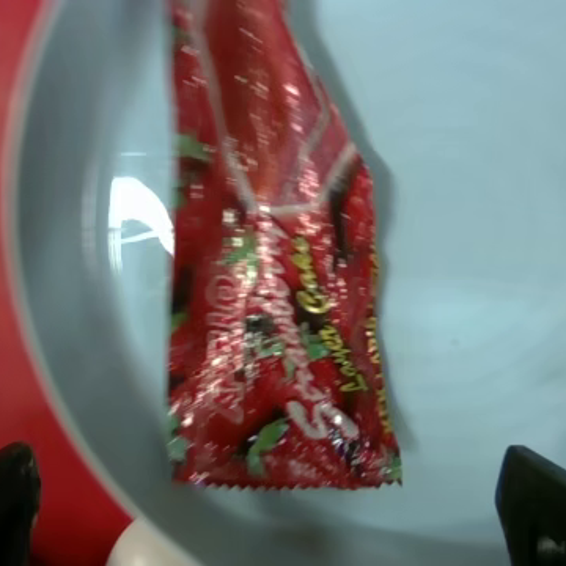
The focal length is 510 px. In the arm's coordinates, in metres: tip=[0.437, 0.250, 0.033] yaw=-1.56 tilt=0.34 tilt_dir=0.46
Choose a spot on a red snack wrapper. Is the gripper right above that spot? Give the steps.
Red snack wrapper: at (280, 423)
Spot straight below the gripper: (282, 418)
Gap right in the image ≈ -0.001 m
Gap up in the image ≈ -0.002 m
Image right, in the arm's axes = (cos(yaw), sin(yaw)) = (cos(-1.56), sin(-1.56)) = (0.011, -1.000)
Image up, in the arm's axes = (-sin(yaw), cos(yaw)) = (1.000, 0.011)
Move = gap right × image right + gap up × image up = -0.001 × (0.011, -1.000) + (-0.002) × (1.000, 0.011) = (-0.002, 0.001) m
Target = tip + move = (0.437, 0.250) + (-0.002, 0.001) = (0.435, 0.251) m
Length of the move = √((-0.002)² + 0.001²) = 0.002 m
Lined up (within 0.02 m)? 0.002 < 0.02, so yes
